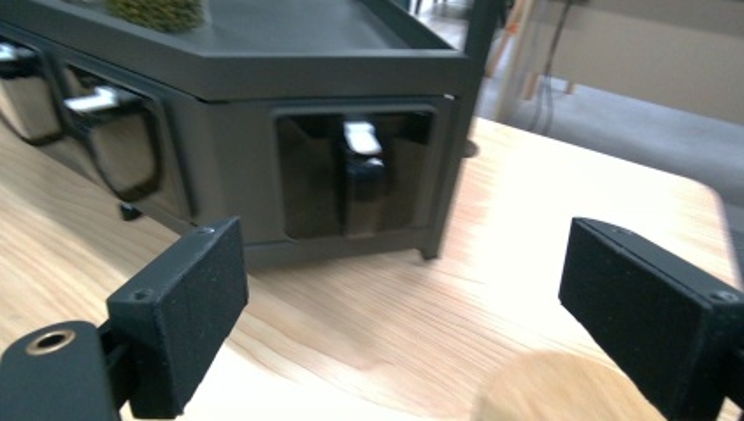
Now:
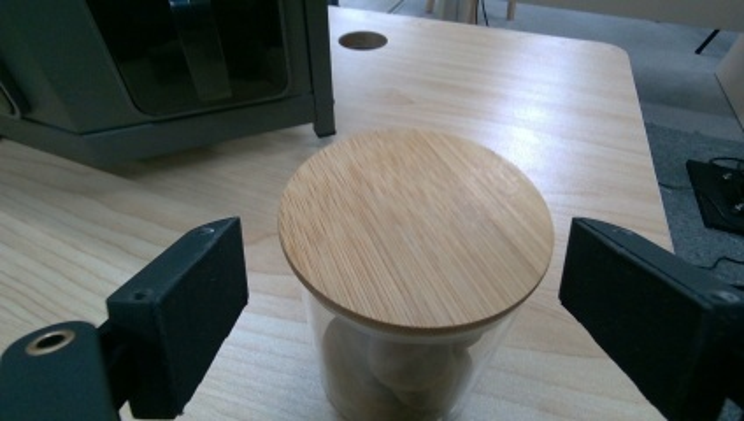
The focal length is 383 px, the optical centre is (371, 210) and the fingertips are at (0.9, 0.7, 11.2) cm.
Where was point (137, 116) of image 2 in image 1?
[284, 236]
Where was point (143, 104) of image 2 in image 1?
[293, 229]
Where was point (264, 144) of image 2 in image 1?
[374, 258]
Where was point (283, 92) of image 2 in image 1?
[406, 225]
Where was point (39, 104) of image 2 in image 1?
[204, 213]
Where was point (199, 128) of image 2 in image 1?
[330, 250]
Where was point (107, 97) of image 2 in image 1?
[265, 219]
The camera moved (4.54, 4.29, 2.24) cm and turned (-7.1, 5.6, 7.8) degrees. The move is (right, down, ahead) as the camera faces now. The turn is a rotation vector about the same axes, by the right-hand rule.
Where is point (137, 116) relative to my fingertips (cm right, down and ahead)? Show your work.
Match in image 1: (284, 236)
Lens distortion: small
With the camera's turn undone = (284, 236) rotated by (7.1, -5.6, -7.8) degrees = (245, 203)
Shift in x = 245 - 137 = 108 px
Pixels from centre = 245 - 371 = -126 px
Depth = (focal length · move right - pixels from centre · move ahead) / shift = (383 · 4.54 - (-126) · 2.24) / 108 = (1738.82 - (-282.24)) / 108 = 2021.06 / 108 = 18.7 cm
Right of the camera = (x - centre x) · depth / focal length = (137 - 371) · 18.7 / 383 = -11.4 cm
Down from the camera = (y - centre y) · depth / focal length = (116 - 210) · 18.7 / 383 = -4.6 cm
From the fingertips = (right, down, depth) - fingertips = (-11.4, -4.6, 18.7) - (0.9, 0.7, 11.2) = (-12.3, -5.3, 7.5) cm
Would the fingertips close on that exact spot? no
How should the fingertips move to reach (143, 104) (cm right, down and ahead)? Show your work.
Match in image 1: (293, 229)
Lens distortion: small
With the camera's turn undone = (293, 229) rotated by (7.1, -5.6, -7.8) degrees = (253, 195)
Shift in x = 253 - 143 = 110 px
Pixels from centre = 253 - 371 = -118 px
Depth = (focal length · move right - pixels from centre · move ahead) / shift = (383 · 4.54 - (-118) · 2.24) / 110 = (1738.82 - (-264.32)) / 110 = 2003.14 / 110 = 18.2 cm
Right of the camera ≈ -11.0 cm
Down from the camera ≈ -5.1 cm
From the fingertips = (right, down, depth) - fingertips = (-11.0, -5.1, 18.2) - (0.9, 0.7, 11.2) = (-11.9, -5.8, 7.0) cm
Would the fingertips close on that exact spot? no
